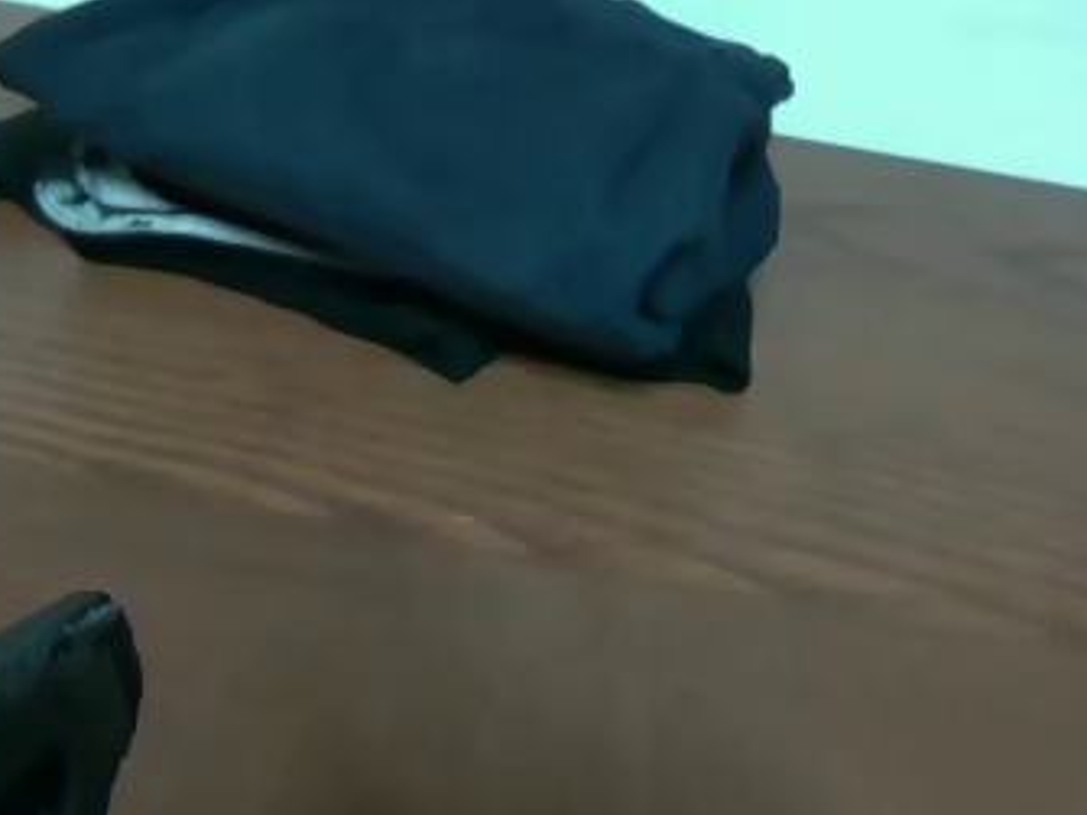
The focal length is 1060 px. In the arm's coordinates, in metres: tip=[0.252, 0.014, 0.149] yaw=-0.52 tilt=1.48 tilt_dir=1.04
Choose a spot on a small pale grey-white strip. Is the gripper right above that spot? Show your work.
Small pale grey-white strip: pixel (163, 215)
Going straight down, the gripper lands: below the picture
Offset right in the picture: about -0.157 m
Offset up in the picture: about 0.282 m
Picture right, in the arm's axes = (cos(yaw), sin(yaw)) = (cos(-0.52), sin(-0.52)) = (0.868, -0.497)
Picture up, in the arm's axes = (-sin(yaw), cos(yaw)) = (0.497, 0.868)
Move = offset right * picture right + offset up * picture up = -0.157 * (0.868, -0.497) + 0.282 * (0.497, 0.868) = (0.004, 0.323) m
New position = tip + move = (0.252, 0.014) + (0.004, 0.323) = (0.256, 0.337) m
Distance to move = sqrt(0.004^2 + 0.323^2) = 0.323 m
Lined up (within 0.02 m)? 0.323 >= 0.02, so no
